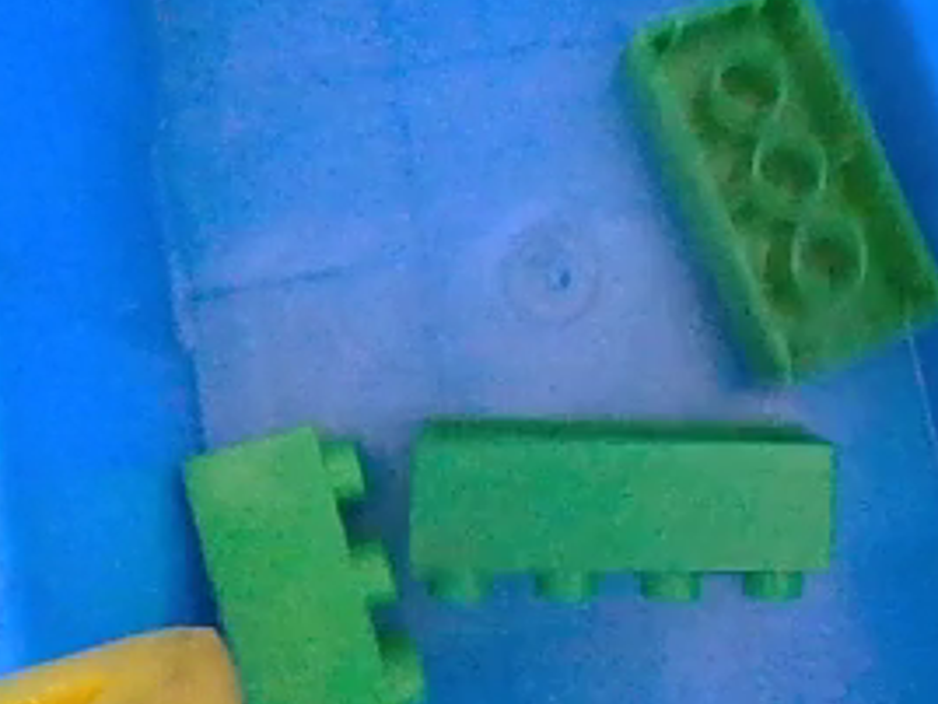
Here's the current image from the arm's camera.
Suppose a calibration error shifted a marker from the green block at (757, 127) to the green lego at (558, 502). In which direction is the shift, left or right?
left
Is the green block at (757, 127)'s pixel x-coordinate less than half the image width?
no
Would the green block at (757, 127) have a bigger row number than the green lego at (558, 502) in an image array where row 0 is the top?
no
